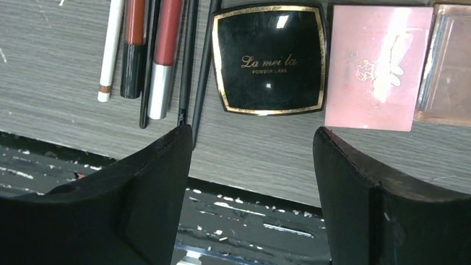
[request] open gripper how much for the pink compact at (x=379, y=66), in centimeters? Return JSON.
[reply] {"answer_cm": 5.1}
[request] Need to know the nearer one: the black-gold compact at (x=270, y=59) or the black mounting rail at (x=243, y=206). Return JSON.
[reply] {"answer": "black-gold compact"}
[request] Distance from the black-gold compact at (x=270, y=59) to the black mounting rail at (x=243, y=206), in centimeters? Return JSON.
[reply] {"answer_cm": 12.6}
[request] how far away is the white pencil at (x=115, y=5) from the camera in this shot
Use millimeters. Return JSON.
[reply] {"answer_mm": 196}
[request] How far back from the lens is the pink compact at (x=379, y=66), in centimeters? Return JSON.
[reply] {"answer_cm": 17.6}
